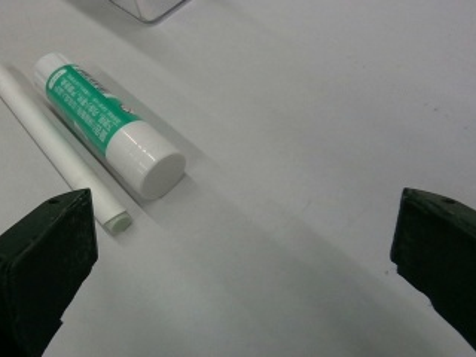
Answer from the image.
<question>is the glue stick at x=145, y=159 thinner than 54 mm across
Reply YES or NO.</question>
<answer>YES</answer>
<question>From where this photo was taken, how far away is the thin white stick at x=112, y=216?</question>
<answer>137 mm</answer>
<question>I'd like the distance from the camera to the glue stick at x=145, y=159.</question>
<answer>133 mm</answer>
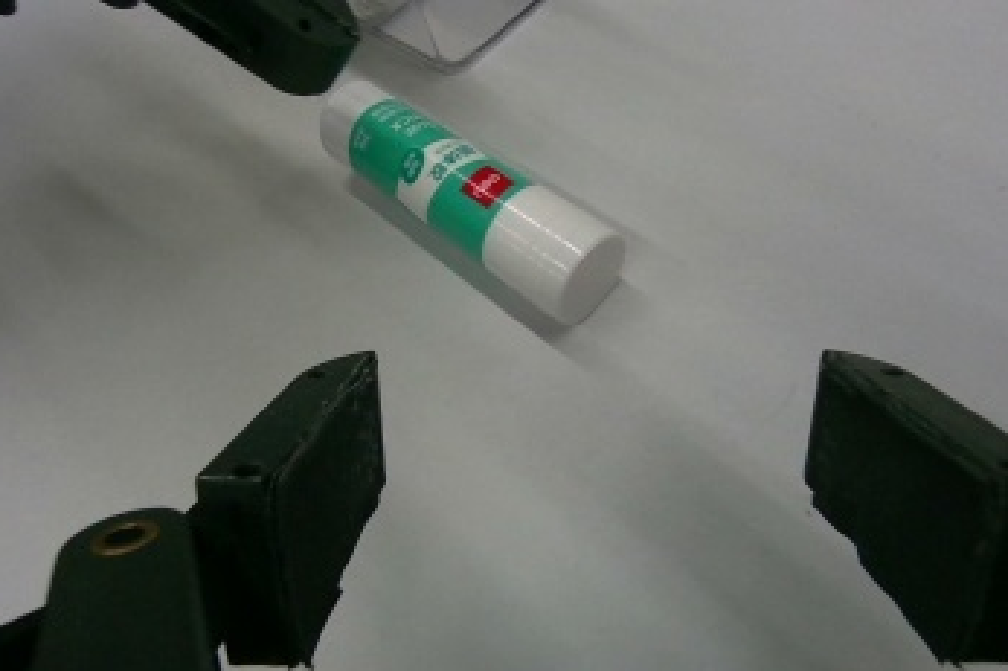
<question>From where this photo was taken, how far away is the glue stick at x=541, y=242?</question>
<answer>149 mm</answer>
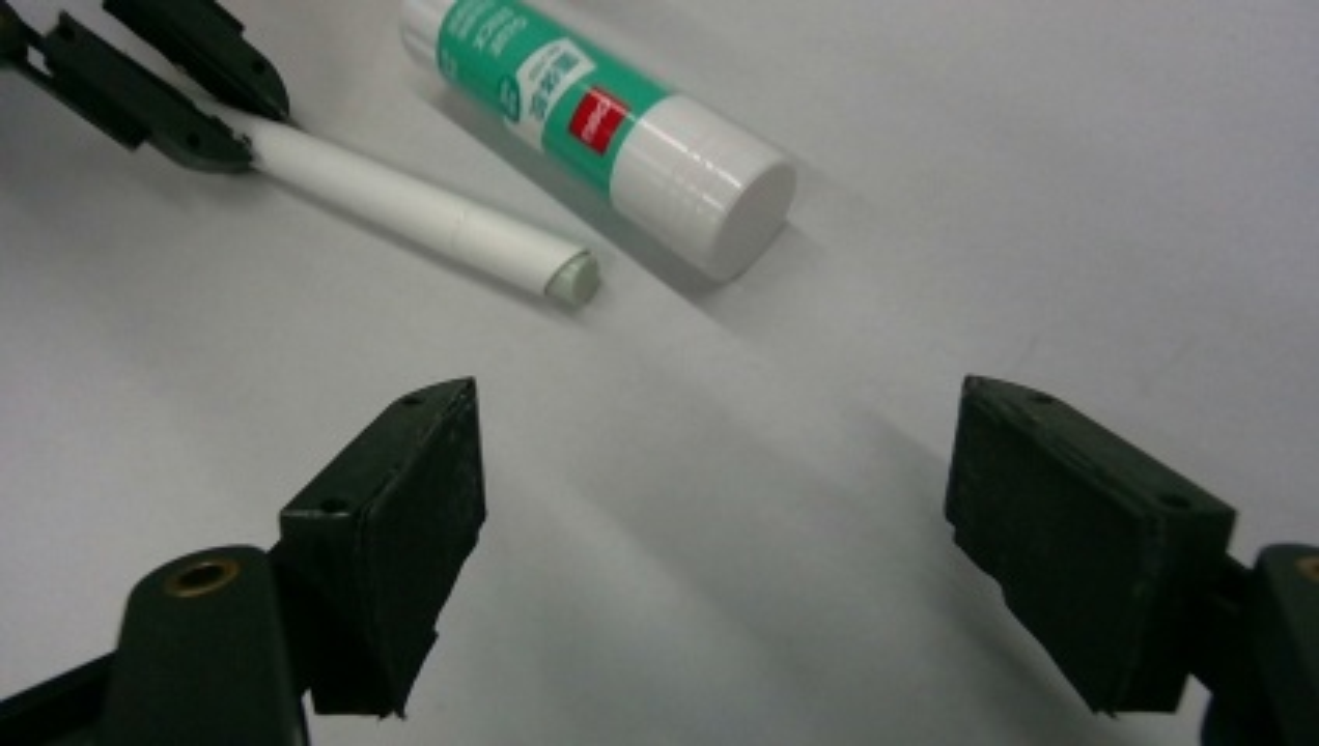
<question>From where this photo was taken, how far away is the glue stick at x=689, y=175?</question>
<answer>122 mm</answer>
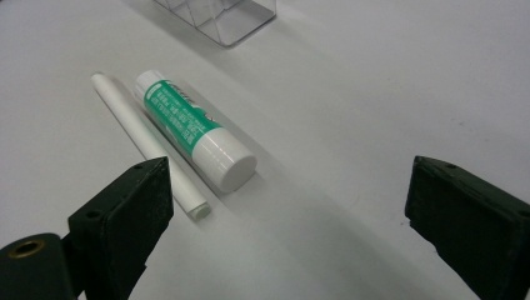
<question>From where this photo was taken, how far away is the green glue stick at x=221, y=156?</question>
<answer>138 mm</answer>
